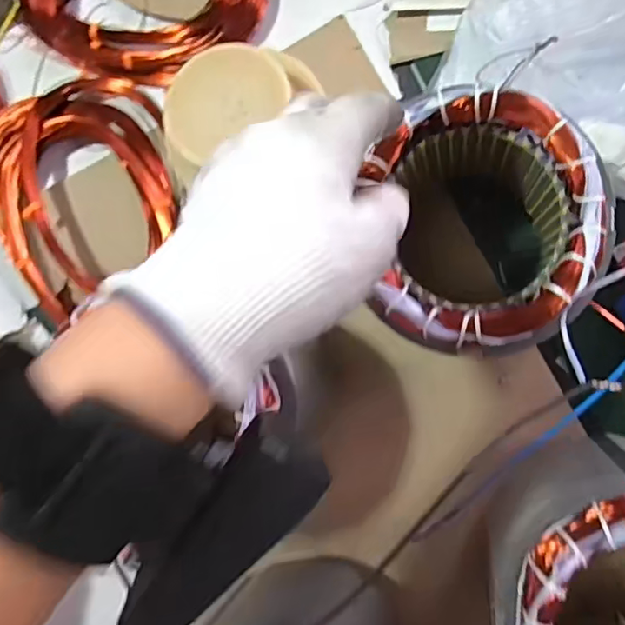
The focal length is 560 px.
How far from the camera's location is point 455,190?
1.434 feet

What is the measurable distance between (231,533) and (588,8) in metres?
0.401

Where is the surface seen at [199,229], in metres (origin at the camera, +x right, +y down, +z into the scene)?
(-0.033, -0.026, 0.177)

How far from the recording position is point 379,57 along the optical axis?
1.487 feet

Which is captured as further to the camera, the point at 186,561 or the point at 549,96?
the point at 549,96

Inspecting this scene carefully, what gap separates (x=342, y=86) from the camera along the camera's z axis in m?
0.491

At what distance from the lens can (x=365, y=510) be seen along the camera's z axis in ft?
1.500

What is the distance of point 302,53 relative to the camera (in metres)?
0.479

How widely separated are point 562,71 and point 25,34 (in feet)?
1.604

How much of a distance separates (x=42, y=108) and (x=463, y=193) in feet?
1.227

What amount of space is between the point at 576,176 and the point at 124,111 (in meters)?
0.411

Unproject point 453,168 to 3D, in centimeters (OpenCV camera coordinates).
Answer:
(11.6, -11.8, 43.3)

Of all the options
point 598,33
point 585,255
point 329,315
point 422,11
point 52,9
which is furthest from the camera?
point 52,9

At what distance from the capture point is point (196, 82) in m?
0.363

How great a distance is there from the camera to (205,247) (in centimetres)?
16.8

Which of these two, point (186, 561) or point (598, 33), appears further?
point (598, 33)

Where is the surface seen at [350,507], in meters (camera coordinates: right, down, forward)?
(0.035, 0.152, 0.459)

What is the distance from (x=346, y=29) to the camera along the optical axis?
0.469 m

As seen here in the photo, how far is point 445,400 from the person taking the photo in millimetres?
443

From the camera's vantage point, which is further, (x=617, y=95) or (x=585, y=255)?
(x=617, y=95)

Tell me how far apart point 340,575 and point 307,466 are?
31.9cm

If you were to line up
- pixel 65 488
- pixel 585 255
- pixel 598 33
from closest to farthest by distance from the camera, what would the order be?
pixel 65 488 → pixel 585 255 → pixel 598 33
